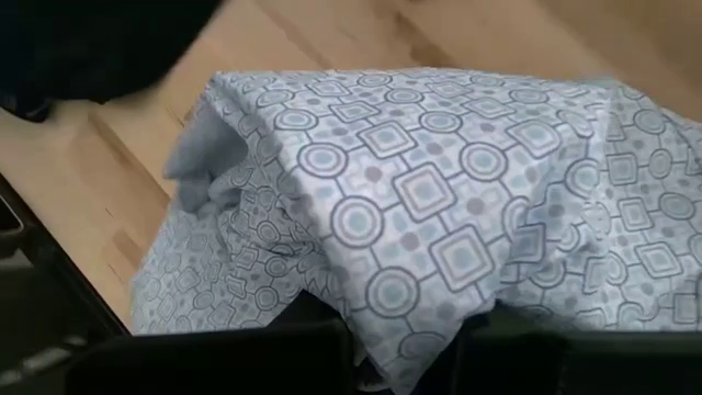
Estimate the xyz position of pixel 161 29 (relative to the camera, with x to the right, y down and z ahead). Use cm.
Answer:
(-11.8, -10.3, 21.5)

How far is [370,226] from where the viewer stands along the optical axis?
0.218ft

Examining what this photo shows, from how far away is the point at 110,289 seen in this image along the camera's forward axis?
24.5cm

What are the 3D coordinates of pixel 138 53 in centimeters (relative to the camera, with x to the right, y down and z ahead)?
(-13.6, -9.0, 22.0)

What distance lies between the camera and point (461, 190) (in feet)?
0.233

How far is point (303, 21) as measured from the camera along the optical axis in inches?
7.75

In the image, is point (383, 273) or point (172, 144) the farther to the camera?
point (172, 144)

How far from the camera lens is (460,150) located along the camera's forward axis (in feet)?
0.249

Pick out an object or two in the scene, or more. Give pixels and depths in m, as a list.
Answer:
- patterned garment [408,329]: 0.064 m

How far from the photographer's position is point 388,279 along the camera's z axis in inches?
2.52

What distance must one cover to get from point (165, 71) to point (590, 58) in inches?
9.23

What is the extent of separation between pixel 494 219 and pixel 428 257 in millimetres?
16

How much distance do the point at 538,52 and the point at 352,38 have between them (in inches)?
3.63

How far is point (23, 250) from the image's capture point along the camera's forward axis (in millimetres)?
257

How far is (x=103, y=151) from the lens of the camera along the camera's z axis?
239mm

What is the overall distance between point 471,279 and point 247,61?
190 mm

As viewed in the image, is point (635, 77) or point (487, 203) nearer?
point (487, 203)

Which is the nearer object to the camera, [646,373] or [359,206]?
[646,373]
